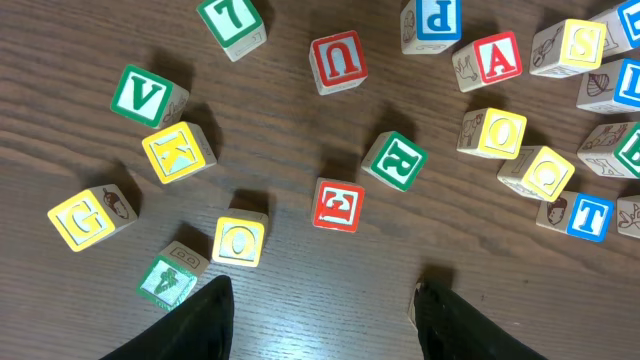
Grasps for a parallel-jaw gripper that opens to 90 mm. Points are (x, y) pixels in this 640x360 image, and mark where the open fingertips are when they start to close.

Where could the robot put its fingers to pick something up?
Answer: [[298, 79], [371, 58]]

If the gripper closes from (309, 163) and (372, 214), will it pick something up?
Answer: Yes

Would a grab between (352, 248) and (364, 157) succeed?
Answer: No

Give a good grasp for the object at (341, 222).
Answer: [[298, 194], [368, 207]]

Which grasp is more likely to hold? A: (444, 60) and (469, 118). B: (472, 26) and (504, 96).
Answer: B

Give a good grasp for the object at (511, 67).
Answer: [[470, 35], [483, 99]]

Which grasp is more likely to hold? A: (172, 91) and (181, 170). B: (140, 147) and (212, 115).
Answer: B

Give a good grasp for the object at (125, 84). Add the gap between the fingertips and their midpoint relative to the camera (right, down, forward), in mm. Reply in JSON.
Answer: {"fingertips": [[134, 140], [208, 108]], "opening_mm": 54, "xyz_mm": [-102, -38, 218]}

